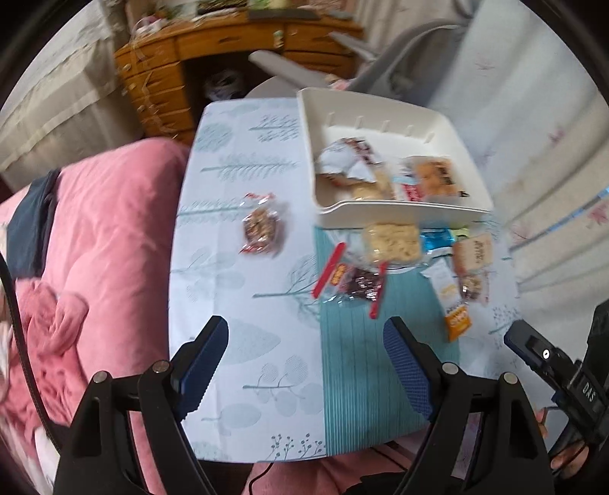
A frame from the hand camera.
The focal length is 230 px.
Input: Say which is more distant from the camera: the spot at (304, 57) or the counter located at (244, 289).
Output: the spot at (304, 57)
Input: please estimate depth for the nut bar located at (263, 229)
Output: about 30.1 cm
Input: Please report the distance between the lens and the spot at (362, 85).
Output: about 46.7 cm
